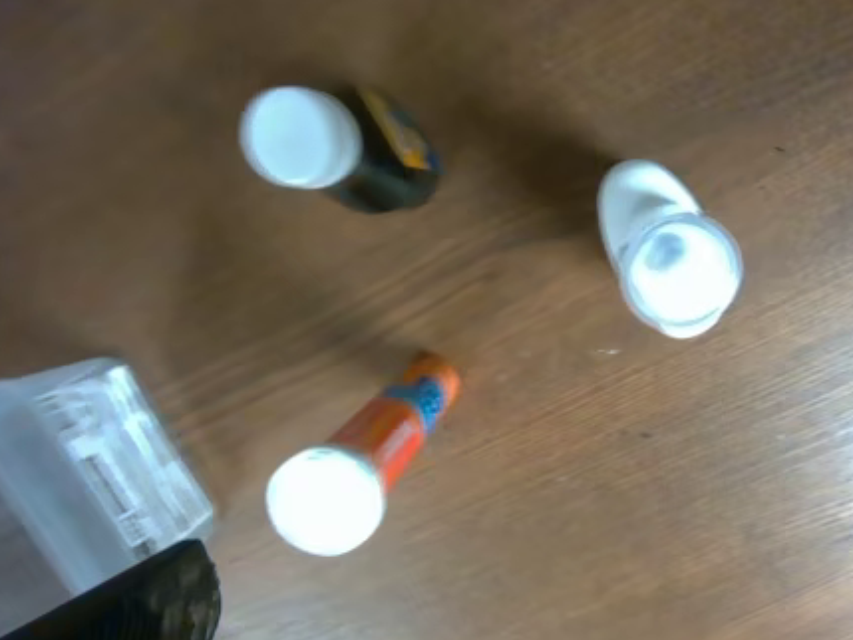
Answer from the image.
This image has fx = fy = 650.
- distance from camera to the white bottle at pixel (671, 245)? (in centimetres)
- 16.4 centimetres.
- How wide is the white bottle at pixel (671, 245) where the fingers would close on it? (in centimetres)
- 2.8 centimetres.
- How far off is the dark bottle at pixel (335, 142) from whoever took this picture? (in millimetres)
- 199 millimetres.
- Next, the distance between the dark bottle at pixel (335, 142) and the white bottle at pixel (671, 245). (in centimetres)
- 10.9 centimetres.
